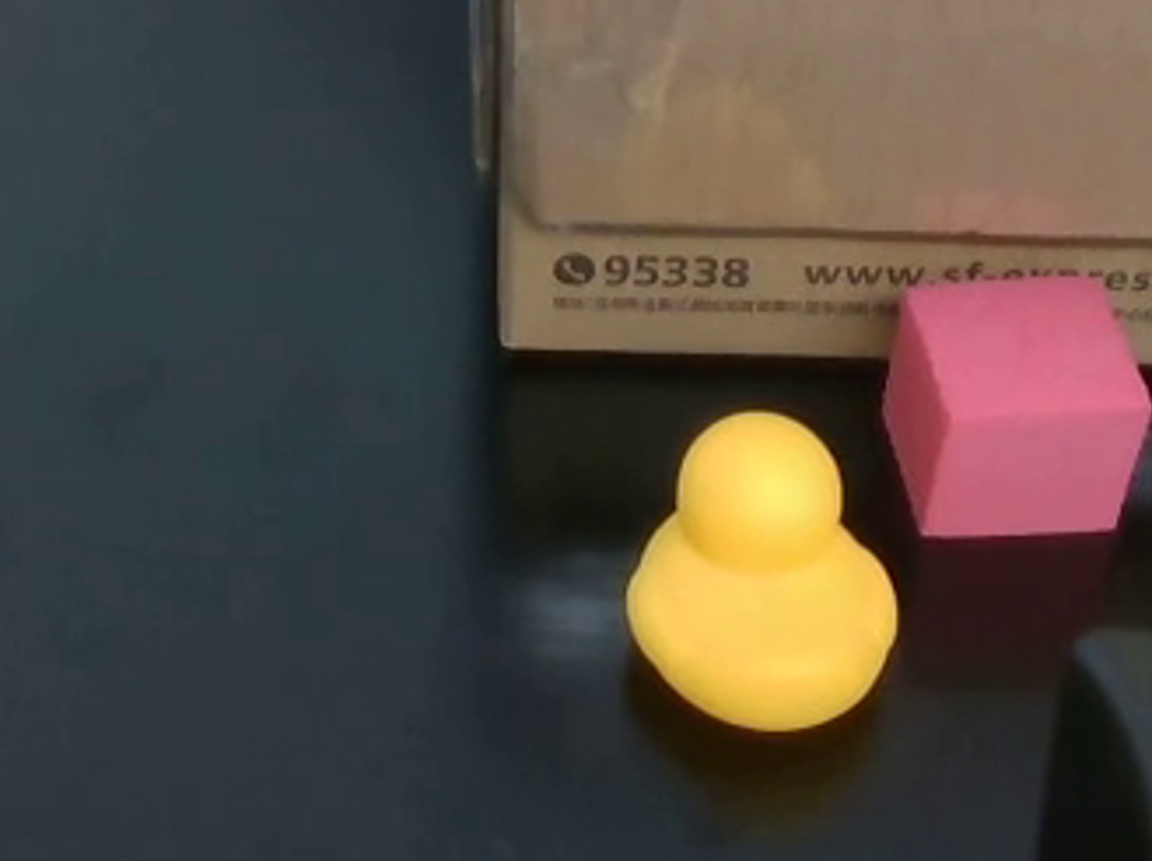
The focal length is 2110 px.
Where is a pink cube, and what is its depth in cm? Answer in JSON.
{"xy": [1013, 386], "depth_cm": 39.2}
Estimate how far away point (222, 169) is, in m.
0.494
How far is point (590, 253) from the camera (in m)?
0.419
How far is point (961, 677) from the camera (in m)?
0.377
